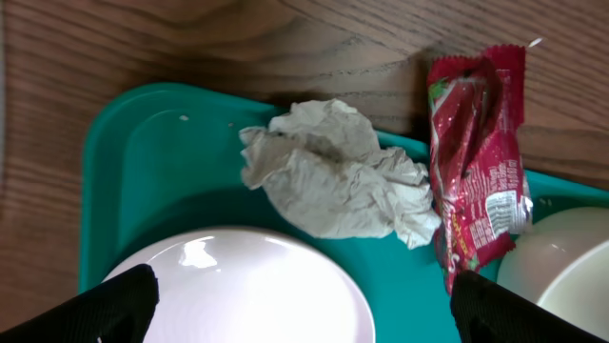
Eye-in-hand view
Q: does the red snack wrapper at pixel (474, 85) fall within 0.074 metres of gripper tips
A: no
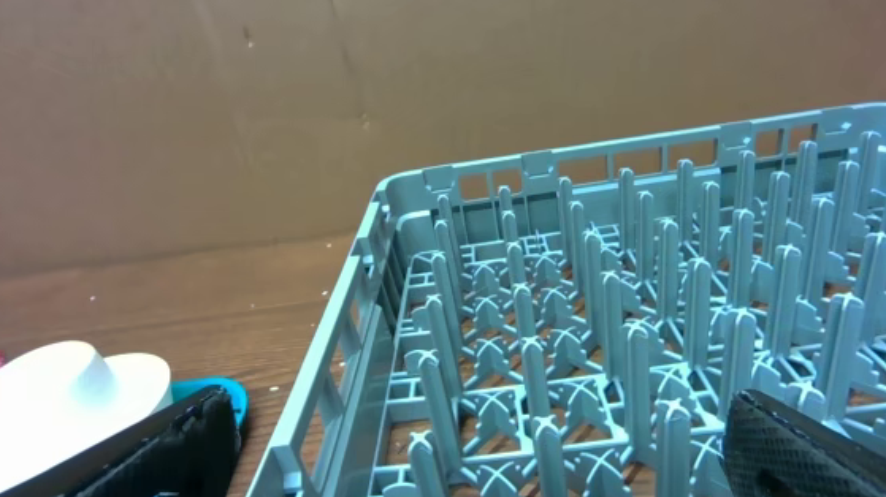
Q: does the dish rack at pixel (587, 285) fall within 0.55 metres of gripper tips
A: yes
